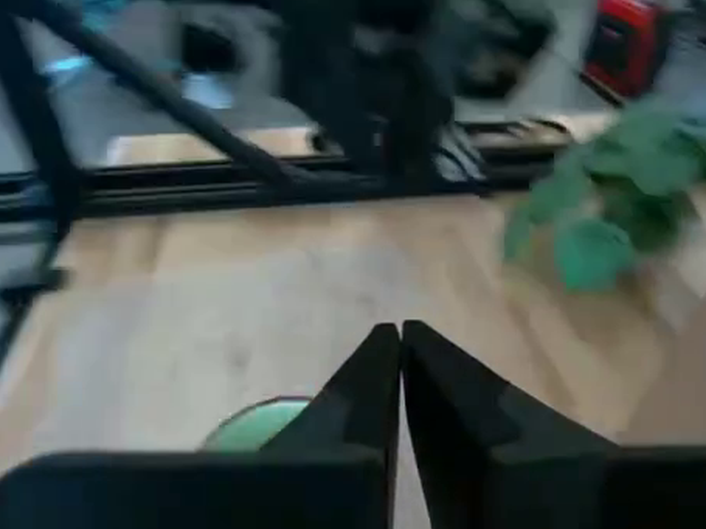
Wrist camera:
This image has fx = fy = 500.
Between the spot at pixel (186, 345) and the spot at pixel (58, 151), which is nearer the lens? Tell me briefly. The spot at pixel (186, 345) is in front.
Compared with the spot at pixel (315, 25), is the spot at pixel (314, 235) farther from the camera? yes
Could you estimate how far the spot at pixel (61, 359) is from the camera in inches? No need to be exact. Tell me briefly. Approximately 15 in.
how far the spot at pixel (244, 290) from the spot at pixel (58, 151)
(in inches) No need to be exact. Tell me briefly. roughly 9 in
Tell me how far into the scene the spot at pixel (244, 290) sits, measured from the camera. (in inches) No need to be exact. Tell me briefly. Close to 17 in.
How far does the spot at pixel (120, 348) lie from the point of view of this shot in inches? No need to be exact. Tell me briefly. I'd say 15 in.
How far apart are the spot at pixel (186, 345) and the spot at pixel (120, 348) in real space, point to point in inches? No need to be exact. Tell me briefly. Close to 2 in.
